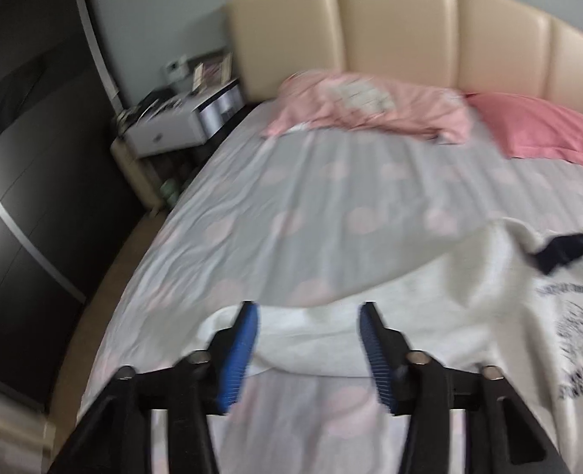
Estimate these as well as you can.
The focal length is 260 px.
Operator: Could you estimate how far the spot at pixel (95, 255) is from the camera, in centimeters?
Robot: approximately 122.6 centimeters
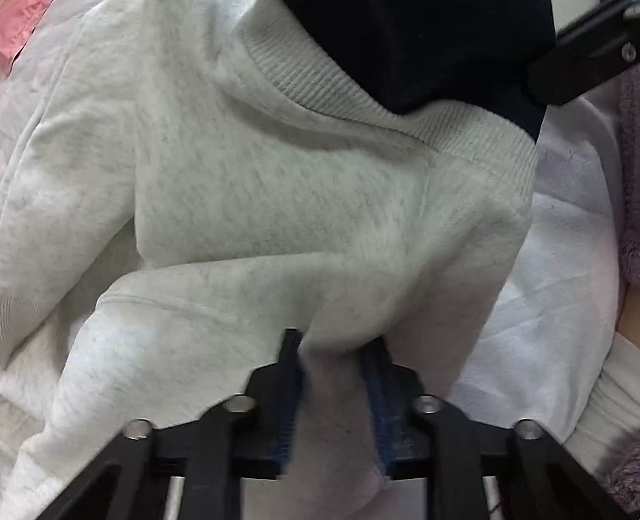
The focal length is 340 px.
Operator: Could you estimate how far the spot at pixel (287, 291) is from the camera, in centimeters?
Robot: approximately 10.7 centimeters
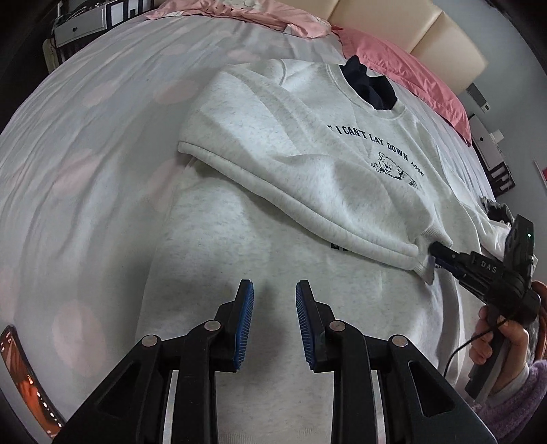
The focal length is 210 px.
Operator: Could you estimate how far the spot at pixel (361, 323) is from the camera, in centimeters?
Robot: approximately 18.1 centimeters
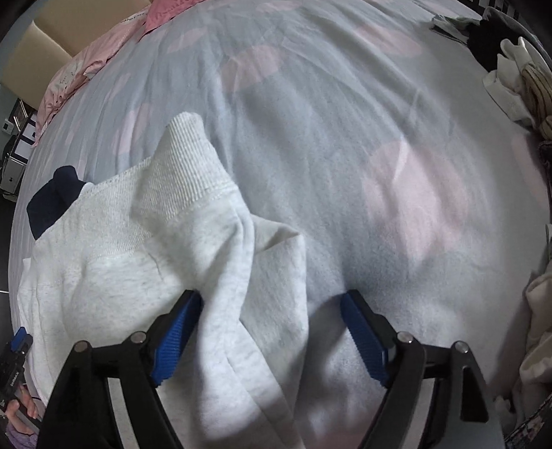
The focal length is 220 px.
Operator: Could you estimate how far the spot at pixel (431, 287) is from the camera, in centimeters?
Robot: approximately 9.1 centimeters
